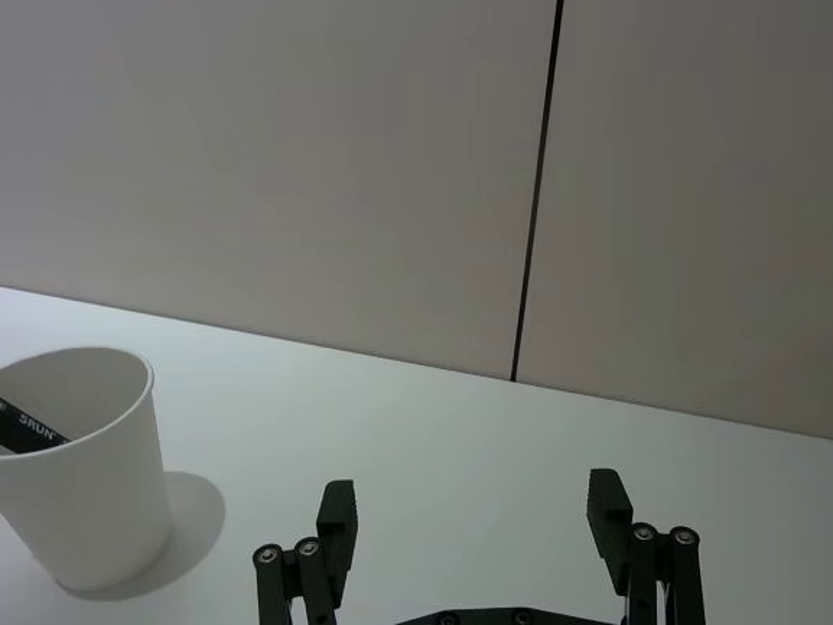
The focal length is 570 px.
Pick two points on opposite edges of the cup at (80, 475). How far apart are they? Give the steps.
Real size ≈ 14.1 cm
Endpoints: (65, 350), (94, 588)
Size in pixels = √((94 - 65)² + (588 - 350)²) = 240 px
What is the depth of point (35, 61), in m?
0.50
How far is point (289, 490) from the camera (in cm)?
41.6
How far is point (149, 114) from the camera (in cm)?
50.1
